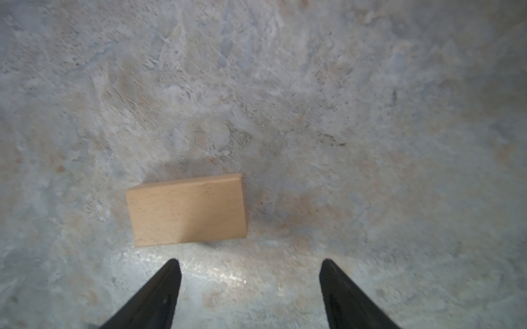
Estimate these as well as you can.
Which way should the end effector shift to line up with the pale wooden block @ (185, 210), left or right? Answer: Left, that's it.
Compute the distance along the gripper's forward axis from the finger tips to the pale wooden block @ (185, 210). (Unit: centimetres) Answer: Approximately 1.2 cm.
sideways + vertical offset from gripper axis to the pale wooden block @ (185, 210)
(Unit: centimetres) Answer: Go 3.5 cm to the left and 2.6 cm up.
